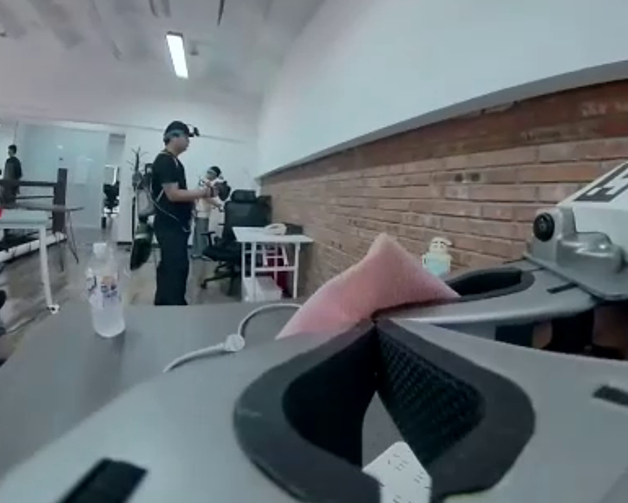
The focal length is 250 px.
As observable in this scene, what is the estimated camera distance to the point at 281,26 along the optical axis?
7.773ft

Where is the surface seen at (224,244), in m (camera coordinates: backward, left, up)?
(-3.083, 1.107, 0.070)

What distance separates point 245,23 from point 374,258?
3.74m

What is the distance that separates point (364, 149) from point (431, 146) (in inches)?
21.74

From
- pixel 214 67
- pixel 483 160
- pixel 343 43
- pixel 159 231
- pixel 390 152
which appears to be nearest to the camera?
pixel 483 160

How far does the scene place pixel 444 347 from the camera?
77 millimetres

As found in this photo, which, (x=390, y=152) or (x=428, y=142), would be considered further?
(x=390, y=152)

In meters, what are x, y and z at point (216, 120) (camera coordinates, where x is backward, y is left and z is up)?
(-4.384, 2.023, 2.465)

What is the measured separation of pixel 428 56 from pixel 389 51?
1.048ft

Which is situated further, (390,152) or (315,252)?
(315,252)

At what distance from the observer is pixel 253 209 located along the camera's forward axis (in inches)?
129.93

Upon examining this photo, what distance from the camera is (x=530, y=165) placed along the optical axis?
0.52m

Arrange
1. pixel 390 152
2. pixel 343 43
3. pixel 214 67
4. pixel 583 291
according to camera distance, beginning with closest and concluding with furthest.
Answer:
pixel 583 291 → pixel 390 152 → pixel 343 43 → pixel 214 67

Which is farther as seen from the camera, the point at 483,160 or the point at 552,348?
the point at 483,160

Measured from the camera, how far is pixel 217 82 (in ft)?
13.50

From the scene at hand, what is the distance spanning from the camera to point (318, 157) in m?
1.93

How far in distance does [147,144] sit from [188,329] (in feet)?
16.81

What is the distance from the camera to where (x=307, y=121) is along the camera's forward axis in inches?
76.32

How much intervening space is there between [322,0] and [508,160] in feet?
8.89

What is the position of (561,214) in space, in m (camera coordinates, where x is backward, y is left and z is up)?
(-0.098, -0.142, 0.015)

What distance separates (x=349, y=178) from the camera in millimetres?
1554

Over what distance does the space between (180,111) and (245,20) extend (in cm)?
253.8

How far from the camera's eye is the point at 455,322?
92 millimetres
